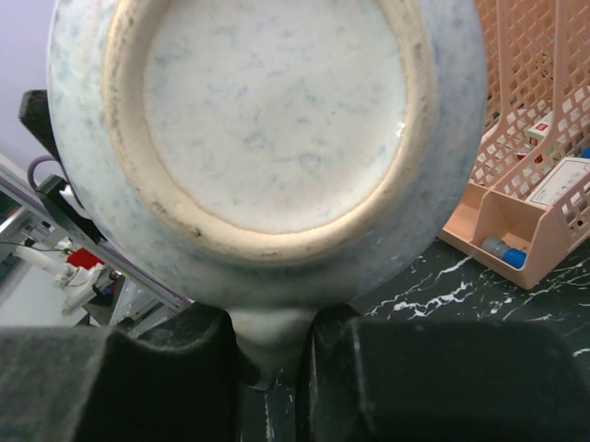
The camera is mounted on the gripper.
how much farther is the point at (17, 180) compared to the point at (125, 146)
(Unit: mm)
Answer:
657 mm.
